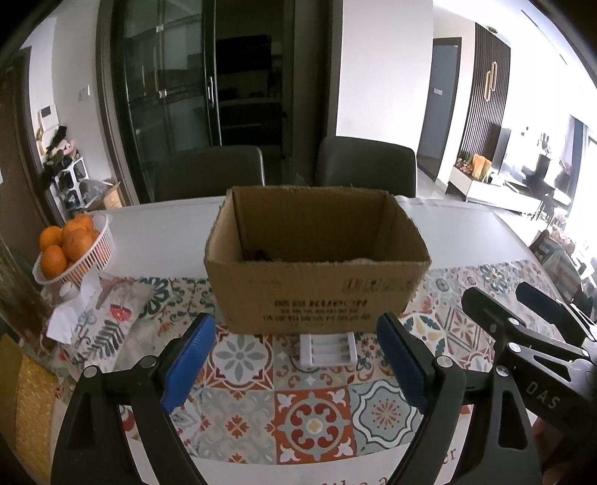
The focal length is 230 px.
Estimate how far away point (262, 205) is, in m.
0.322
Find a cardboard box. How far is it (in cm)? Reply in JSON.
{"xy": [293, 228], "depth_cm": 35.2}
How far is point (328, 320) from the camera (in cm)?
27.4
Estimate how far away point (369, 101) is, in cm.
109.5
